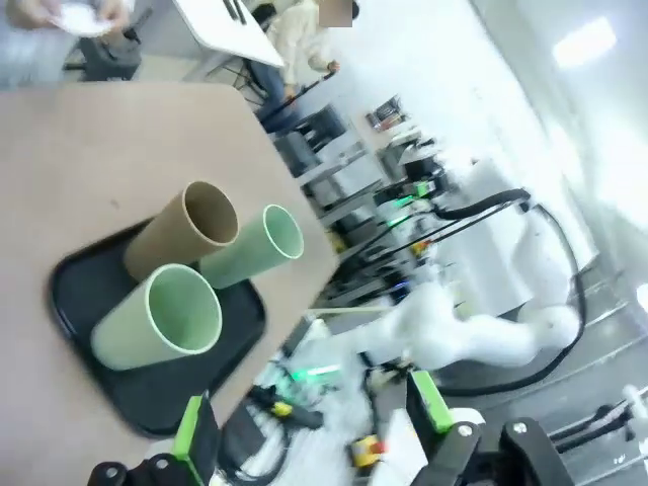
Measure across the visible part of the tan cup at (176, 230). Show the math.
Actual size ≈ 7.0 cm
Edge pixels: (165, 207), (191, 261)
Size in pixels = √((191 − 165)² + (261 − 207)²) = 60 px
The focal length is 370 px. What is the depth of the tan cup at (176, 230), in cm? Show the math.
Distance from the camera = focal length × actual size / size in pixels = 370 × 7.0 / 60 = 43.2 cm
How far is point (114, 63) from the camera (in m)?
1.198
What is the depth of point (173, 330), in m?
0.379
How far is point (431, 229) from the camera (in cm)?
250.4
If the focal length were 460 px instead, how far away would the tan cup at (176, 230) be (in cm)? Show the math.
Distance from the camera = focal length × actual size / size in pixels = 460 × 7.0 / 60 = 53.7 cm
